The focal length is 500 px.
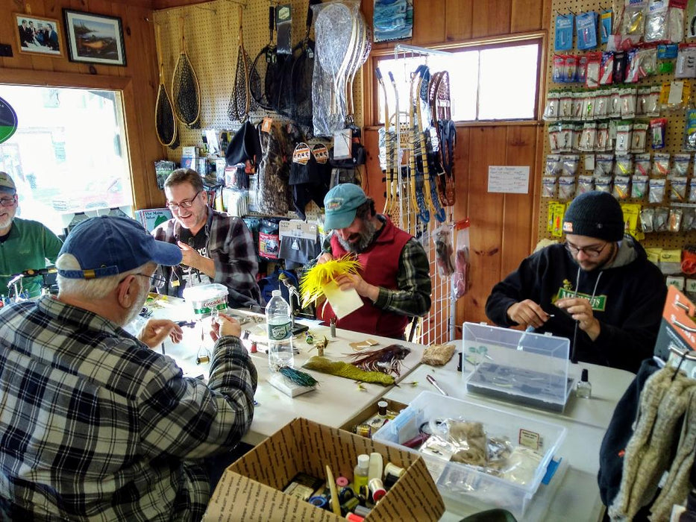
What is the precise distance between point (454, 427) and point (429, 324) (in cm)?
246

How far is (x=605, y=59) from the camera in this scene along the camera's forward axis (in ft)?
9.84

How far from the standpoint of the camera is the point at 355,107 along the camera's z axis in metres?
4.08

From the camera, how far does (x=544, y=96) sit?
11.0 feet

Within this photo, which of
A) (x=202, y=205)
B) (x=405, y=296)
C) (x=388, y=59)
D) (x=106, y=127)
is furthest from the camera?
(x=106, y=127)

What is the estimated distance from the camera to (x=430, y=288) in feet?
8.36

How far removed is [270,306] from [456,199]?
2138 millimetres

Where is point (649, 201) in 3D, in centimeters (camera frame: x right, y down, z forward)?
(186, -37, 307)

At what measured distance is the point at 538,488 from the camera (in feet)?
4.17

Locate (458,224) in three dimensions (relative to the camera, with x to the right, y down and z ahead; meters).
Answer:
(0.82, -0.27, 3.69)

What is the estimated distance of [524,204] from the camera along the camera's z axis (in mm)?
3557

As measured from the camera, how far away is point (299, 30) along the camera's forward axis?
4168mm

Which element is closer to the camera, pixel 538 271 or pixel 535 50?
pixel 538 271

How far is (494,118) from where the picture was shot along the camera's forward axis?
362 centimetres

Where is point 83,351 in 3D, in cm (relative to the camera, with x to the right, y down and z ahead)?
(-65, 22, 122)

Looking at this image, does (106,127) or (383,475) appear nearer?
(383,475)

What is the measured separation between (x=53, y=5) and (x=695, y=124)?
15.8 feet

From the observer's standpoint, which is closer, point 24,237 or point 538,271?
point 538,271

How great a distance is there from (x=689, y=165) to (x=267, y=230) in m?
3.27

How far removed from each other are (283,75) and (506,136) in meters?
1.89

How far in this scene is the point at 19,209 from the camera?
4078 millimetres

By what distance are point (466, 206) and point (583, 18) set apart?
4.64 ft

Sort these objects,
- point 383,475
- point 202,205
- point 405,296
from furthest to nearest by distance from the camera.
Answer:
point 202,205
point 405,296
point 383,475
